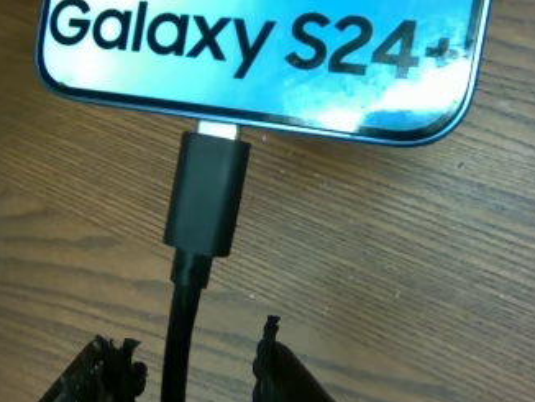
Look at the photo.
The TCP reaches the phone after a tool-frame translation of 11 millimetres right, 60 millimetres up and 21 millimetres forward.
